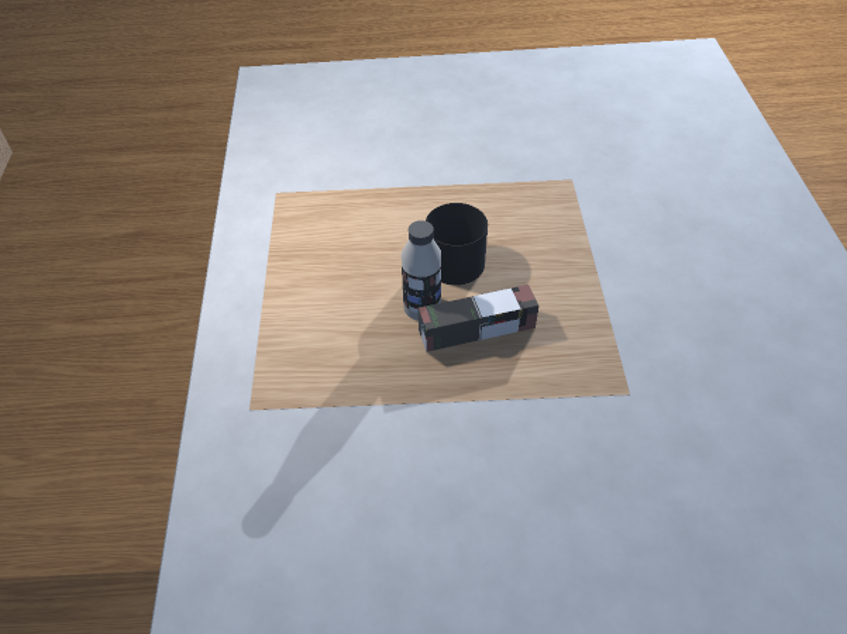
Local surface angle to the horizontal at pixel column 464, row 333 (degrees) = 90
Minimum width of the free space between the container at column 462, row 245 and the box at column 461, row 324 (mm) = 61
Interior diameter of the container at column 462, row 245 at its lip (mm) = 81
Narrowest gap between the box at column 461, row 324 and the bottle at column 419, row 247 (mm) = 13
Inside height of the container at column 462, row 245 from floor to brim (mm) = 70
